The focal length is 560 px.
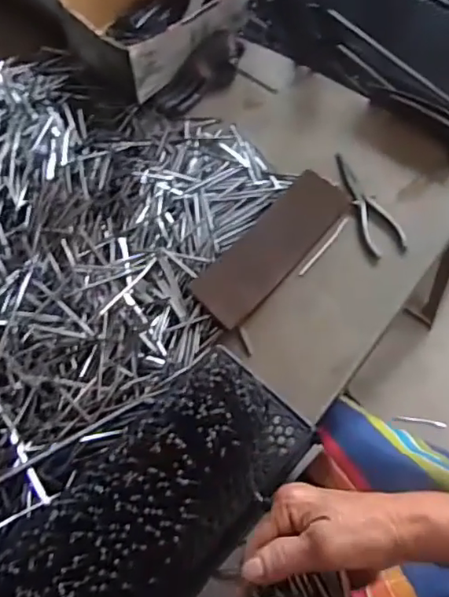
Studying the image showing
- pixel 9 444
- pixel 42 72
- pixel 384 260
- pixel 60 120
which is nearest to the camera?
pixel 9 444

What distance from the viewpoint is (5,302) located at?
69.5cm

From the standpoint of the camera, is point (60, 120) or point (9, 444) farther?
point (60, 120)

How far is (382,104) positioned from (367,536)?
2.177 ft

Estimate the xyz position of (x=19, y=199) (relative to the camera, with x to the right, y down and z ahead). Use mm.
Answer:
(-250, -131, 752)

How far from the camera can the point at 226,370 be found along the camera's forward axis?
0.571 metres

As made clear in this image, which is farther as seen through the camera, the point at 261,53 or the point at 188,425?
the point at 261,53

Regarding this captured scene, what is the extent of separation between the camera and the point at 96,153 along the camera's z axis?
2.642ft

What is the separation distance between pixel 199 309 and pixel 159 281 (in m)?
0.061

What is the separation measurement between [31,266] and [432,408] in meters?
0.804

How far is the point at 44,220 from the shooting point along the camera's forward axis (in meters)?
0.745

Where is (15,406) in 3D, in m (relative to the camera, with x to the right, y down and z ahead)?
(-0.209, 0.107, 0.642)

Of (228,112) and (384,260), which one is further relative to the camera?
(228,112)

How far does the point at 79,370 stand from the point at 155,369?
8.1 cm

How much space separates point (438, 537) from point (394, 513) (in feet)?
0.103

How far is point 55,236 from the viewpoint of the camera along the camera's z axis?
2.423 ft

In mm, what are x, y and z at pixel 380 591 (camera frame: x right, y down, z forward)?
(138, 249, 487)

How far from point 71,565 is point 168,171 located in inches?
19.67

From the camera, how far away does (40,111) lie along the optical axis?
2.723 ft

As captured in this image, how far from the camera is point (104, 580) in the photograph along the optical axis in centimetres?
50.2

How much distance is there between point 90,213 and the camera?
76.2cm

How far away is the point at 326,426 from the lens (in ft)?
2.182

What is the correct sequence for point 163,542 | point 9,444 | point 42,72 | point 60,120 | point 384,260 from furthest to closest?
point 42,72
point 60,120
point 384,260
point 9,444
point 163,542
